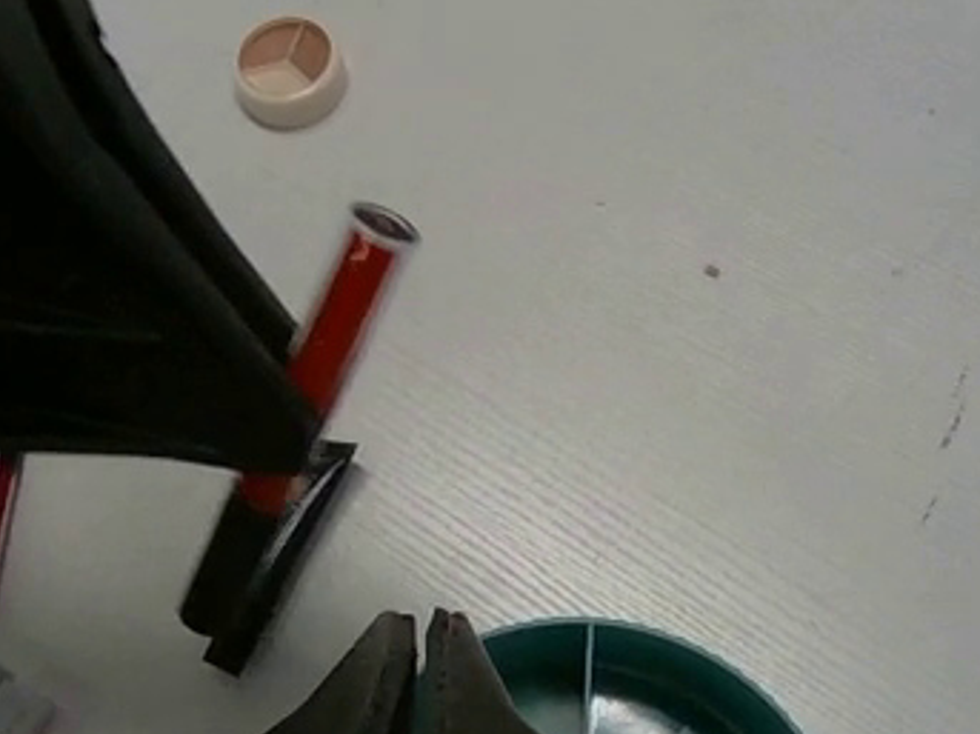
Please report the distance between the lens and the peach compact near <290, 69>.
19.2 in
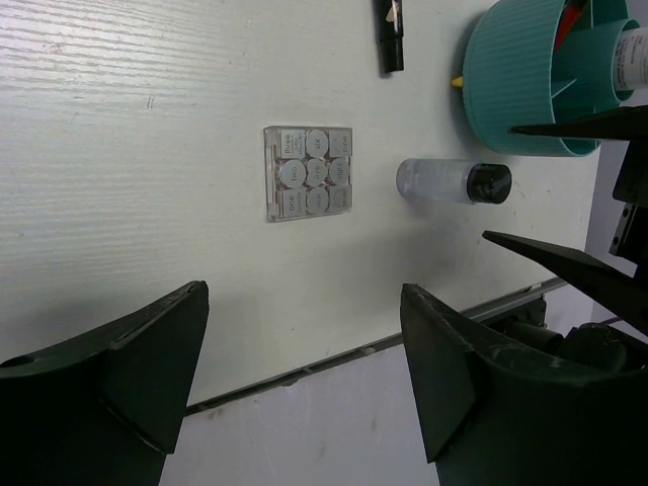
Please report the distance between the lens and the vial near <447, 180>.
12.3 in
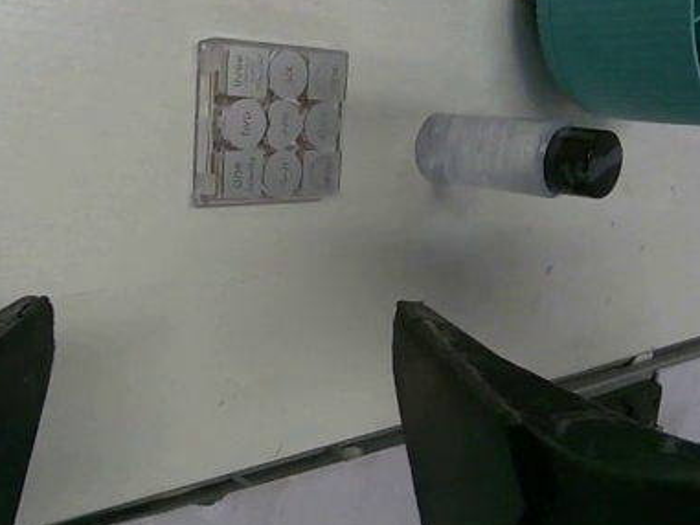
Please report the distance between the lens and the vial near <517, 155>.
12.6 in
